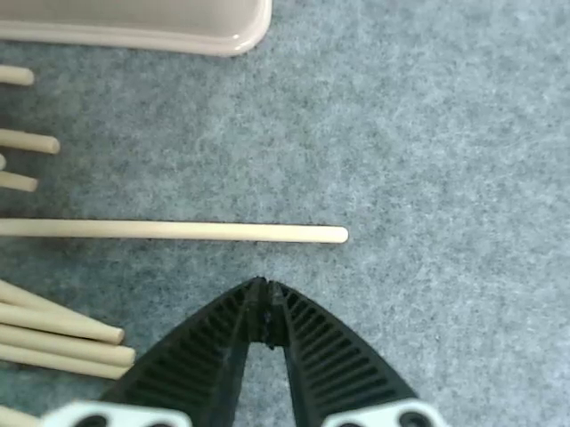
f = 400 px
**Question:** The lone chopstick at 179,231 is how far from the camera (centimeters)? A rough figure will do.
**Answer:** The depth of the lone chopstick at 179,231 is 14 cm.

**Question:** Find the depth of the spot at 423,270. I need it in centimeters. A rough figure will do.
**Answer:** The distance between the lens and the spot at 423,270 is 14 cm.

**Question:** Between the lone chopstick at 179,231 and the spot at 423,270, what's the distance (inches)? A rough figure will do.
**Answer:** The 3D distance between the lone chopstick at 179,231 and the spot at 423,270 comes to 3 in.

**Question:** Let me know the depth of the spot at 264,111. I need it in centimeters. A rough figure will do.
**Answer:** Looking through the camera, the spot at 264,111 is about 15 cm away.

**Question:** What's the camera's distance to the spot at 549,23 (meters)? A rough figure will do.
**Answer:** The spot at 549,23 lies at roughly 0.16 m from the camera.

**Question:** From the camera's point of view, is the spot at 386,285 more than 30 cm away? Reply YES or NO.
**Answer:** NO

